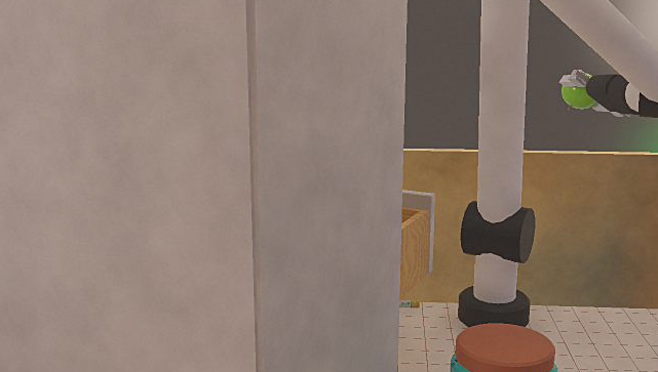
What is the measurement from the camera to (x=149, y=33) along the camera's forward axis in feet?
1.586

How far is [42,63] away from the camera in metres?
0.531

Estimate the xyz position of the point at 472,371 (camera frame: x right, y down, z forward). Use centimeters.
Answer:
(10.8, 13.9, 56.0)

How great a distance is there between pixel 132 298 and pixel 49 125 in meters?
0.136

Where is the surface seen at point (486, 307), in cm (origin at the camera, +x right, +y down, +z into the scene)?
(19.8, 15.4, 94.4)

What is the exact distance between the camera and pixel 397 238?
703 mm

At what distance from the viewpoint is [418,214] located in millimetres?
805

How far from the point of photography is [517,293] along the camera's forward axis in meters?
0.989

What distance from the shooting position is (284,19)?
48.1 cm

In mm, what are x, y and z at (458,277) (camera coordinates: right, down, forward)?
(232, 164, 1344)

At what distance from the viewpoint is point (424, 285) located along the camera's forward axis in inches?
53.25

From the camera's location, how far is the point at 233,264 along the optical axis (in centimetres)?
49.2

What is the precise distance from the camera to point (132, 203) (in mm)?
520
